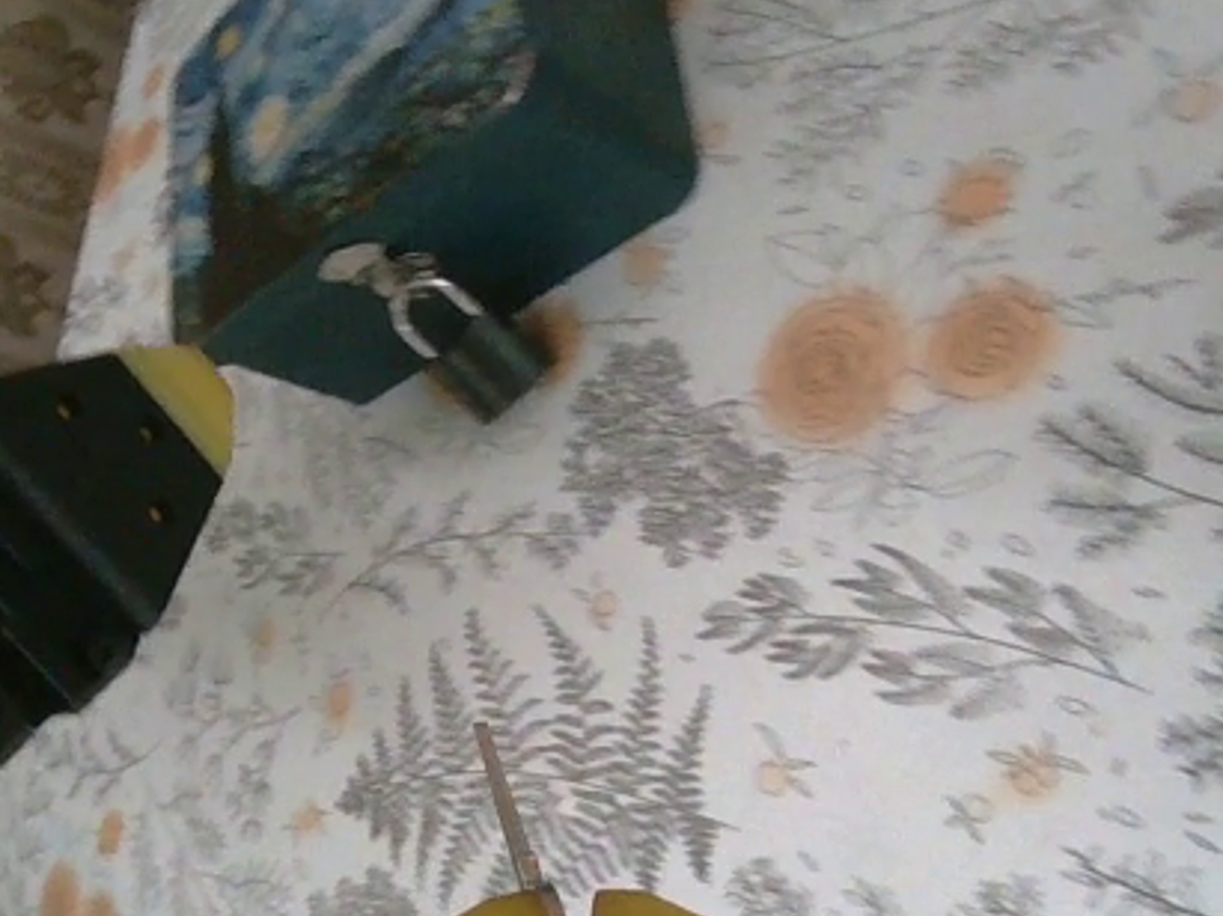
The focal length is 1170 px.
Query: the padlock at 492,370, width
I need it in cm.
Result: Roughly 2.7 centimetres.
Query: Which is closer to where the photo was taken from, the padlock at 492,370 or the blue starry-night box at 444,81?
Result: Pretty sure it's the blue starry-night box.
